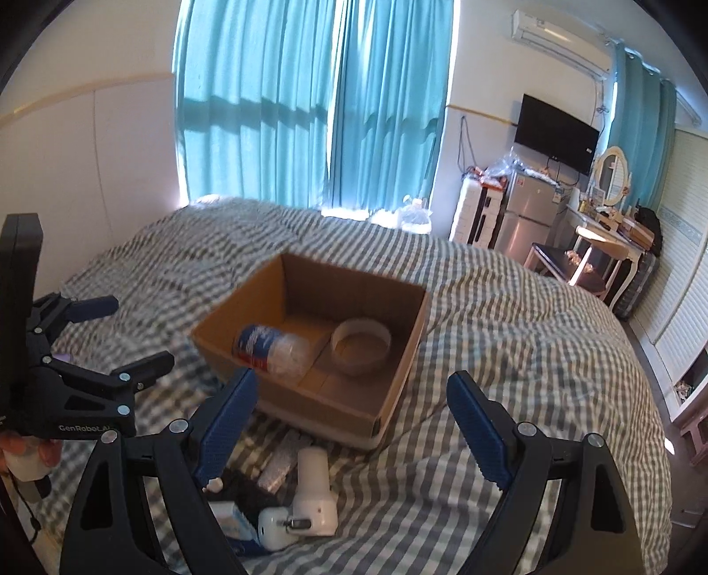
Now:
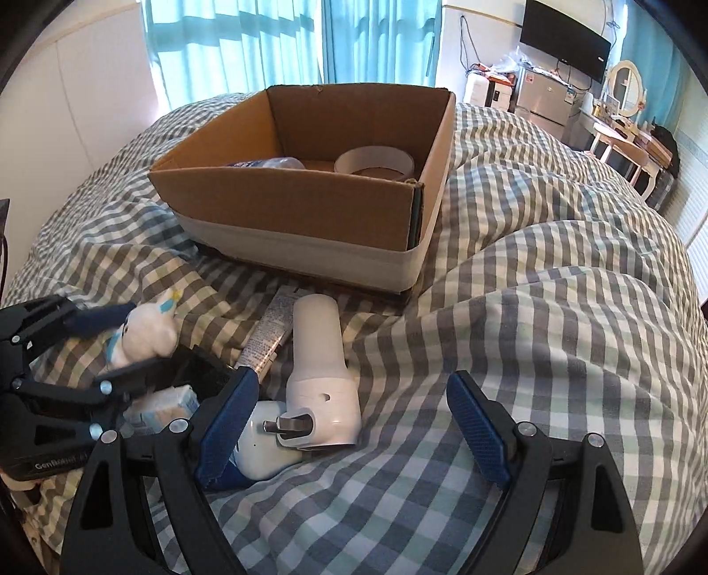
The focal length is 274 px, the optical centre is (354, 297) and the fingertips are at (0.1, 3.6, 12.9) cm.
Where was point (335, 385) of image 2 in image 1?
[324, 503]
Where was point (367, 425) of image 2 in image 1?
[341, 525]
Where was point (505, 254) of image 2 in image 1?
[445, 423]
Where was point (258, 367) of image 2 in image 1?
[273, 484]
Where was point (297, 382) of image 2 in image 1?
[301, 500]
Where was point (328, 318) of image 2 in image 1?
[320, 463]
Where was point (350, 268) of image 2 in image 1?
[336, 435]
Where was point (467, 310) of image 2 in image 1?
[405, 471]
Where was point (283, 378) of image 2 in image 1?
[289, 492]
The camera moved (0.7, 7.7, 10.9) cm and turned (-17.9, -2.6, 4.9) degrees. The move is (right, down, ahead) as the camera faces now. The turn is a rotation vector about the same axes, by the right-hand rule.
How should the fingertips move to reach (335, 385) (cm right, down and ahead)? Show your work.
In image 1: (324, 503)
Lens distortion: too large to triangulate
Depth by eye ≈ 14.5 cm
Right of the camera ≈ -1.0 cm
Down from the camera ≈ 4.9 cm
From the fingertips = (right, down, depth) - fingertips = (-1.0, 4.9, 14.5) - (0.1, 3.6, 12.9) = (-1.1, 1.3, 1.6) cm
Would closing now pinch that exact spot? maybe
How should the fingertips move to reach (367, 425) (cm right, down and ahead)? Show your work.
In image 1: (341, 525)
Lens distortion: too large to triangulate
Depth by eye ≈ 14.4 cm
Right of the camera ≈ 0.8 cm
Down from the camera ≈ 7.3 cm
From the fingertips = (right, down, depth) - fingertips = (0.8, 7.3, 14.4) - (0.1, 3.6, 12.9) = (0.7, 3.7, 1.5) cm
Would closing now pinch that exact spot? no
